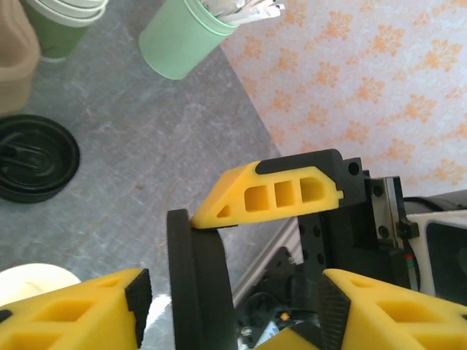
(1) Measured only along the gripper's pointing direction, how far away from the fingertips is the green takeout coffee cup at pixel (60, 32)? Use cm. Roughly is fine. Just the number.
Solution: 30
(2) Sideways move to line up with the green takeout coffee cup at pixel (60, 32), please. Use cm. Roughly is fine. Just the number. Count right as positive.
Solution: -20
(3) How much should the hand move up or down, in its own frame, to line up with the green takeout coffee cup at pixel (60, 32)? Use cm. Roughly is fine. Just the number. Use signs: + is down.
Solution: -8
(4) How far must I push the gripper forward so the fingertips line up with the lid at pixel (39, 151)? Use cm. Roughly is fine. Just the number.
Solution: 22
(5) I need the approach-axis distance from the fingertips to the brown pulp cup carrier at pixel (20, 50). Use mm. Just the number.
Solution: 212
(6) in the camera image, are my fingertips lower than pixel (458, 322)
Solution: no
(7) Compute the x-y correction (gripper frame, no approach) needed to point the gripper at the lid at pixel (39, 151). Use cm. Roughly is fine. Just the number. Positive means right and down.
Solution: [-22, 4]
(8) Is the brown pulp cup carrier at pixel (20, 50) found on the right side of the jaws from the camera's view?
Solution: no
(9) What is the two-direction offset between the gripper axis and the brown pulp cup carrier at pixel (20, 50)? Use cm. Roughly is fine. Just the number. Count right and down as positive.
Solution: [-20, -6]
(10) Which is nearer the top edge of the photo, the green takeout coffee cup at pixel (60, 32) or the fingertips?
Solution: the green takeout coffee cup at pixel (60, 32)
